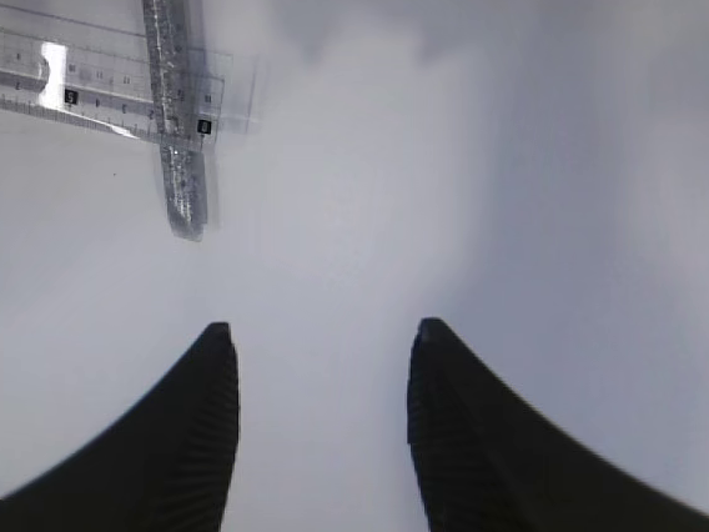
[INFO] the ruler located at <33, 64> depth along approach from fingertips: 5.6 in.
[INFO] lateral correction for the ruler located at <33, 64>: Left.
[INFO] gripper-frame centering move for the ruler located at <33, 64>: 4.2 in to the left, then 1.0 in up.
